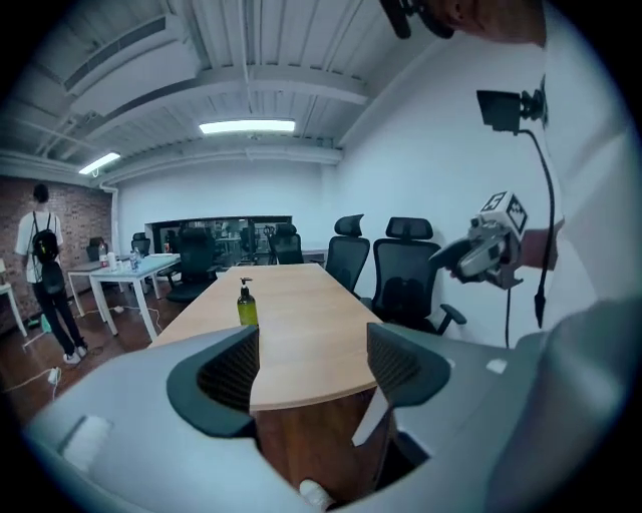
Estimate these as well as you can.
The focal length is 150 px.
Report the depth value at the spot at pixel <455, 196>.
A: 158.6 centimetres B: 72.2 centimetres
B
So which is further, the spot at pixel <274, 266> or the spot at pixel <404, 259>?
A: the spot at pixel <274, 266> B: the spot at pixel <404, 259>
A
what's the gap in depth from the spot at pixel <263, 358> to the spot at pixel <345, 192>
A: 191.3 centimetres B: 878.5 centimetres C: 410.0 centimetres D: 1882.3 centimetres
A
